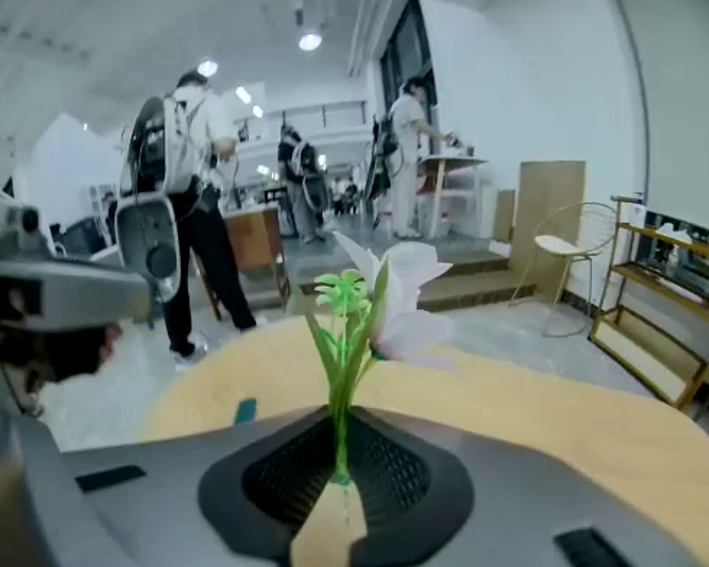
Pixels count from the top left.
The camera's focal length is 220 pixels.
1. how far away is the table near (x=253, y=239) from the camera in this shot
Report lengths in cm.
135.7 cm
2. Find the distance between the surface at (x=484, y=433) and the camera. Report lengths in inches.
8.5 in
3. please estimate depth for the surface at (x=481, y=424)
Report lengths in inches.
9.0 in
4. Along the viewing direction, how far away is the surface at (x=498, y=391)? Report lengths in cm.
27.1 cm
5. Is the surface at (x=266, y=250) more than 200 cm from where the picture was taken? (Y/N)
N
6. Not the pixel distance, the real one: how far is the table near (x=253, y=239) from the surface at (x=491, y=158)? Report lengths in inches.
88.9 in
